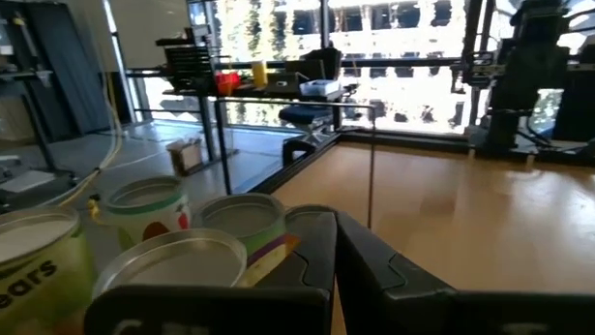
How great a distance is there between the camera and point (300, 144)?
69.5cm

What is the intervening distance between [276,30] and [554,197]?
3345 mm

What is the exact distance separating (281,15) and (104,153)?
239.7 centimetres

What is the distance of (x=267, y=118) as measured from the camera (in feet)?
12.39

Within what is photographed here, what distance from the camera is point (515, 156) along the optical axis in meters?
0.64

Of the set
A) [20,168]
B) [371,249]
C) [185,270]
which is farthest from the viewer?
[20,168]

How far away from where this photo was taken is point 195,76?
2342 mm

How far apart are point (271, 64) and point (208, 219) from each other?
2.46 meters

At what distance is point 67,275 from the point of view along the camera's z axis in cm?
18.5

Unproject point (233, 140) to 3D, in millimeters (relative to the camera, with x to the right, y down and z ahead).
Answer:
(-757, -314, 3745)

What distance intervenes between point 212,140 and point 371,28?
194.5 centimetres

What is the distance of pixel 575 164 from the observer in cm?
60.6

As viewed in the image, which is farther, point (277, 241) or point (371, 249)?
point (277, 241)

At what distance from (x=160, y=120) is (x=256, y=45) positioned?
177.3cm

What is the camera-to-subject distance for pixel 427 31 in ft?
9.75

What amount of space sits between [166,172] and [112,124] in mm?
2025

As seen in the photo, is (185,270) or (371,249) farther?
(185,270)

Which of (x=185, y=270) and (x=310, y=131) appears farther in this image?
(x=310, y=131)

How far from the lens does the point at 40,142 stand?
8.726ft

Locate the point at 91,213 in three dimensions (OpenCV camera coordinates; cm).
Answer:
(-135.9, 30.4, 207.1)

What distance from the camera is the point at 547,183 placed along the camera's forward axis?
0.54m

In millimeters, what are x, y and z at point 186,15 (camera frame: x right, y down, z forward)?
(-1226, -1669, 3478)

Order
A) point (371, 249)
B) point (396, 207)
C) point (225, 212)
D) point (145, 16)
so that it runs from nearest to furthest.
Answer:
point (371, 249), point (225, 212), point (396, 207), point (145, 16)
